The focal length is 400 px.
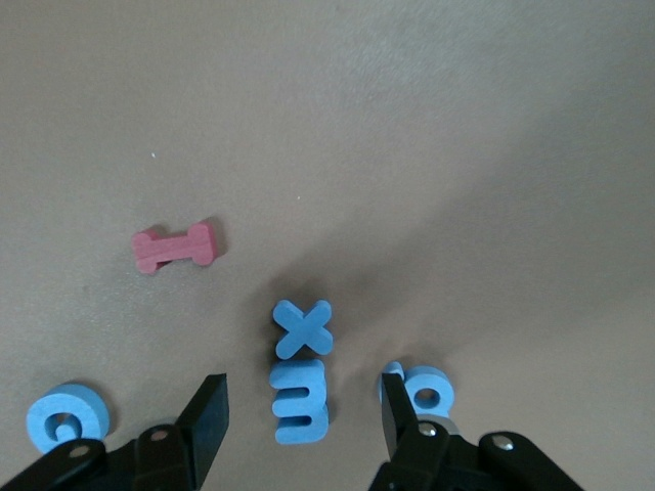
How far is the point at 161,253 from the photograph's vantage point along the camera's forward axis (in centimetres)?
15.9

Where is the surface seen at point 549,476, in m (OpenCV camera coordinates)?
(0.051, 0.053, 0.091)

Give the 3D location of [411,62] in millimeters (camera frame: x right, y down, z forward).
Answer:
(33, -73, 156)

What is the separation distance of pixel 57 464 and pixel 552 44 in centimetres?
21.5

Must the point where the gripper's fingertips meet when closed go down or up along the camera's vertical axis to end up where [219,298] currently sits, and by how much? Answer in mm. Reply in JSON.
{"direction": "up", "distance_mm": 38}

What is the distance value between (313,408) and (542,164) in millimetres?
143

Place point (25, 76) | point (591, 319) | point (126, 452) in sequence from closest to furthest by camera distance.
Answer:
point (126, 452) → point (25, 76) → point (591, 319)

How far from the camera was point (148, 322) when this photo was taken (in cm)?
17.3

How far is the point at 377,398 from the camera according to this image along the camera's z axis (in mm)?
181

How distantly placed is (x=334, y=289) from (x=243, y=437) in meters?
0.083

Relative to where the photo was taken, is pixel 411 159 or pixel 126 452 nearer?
pixel 126 452

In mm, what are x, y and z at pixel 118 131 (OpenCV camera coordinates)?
(-85, -47, 159)

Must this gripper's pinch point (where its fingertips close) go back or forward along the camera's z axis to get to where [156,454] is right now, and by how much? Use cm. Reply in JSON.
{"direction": "back", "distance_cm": 6.1}

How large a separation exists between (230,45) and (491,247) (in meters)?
0.135

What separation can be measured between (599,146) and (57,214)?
0.746ft

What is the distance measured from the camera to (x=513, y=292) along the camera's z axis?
17.3cm

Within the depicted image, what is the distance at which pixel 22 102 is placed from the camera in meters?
0.156

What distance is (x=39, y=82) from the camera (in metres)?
0.155

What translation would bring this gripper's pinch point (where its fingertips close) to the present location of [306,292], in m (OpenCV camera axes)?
(0.001, -0.040, 0.008)

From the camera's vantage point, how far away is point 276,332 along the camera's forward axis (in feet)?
0.573

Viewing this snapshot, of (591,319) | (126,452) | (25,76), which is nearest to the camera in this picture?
(126,452)

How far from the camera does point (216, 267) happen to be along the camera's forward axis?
169 mm

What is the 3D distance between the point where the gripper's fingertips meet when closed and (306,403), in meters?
0.014

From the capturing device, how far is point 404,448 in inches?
4.06
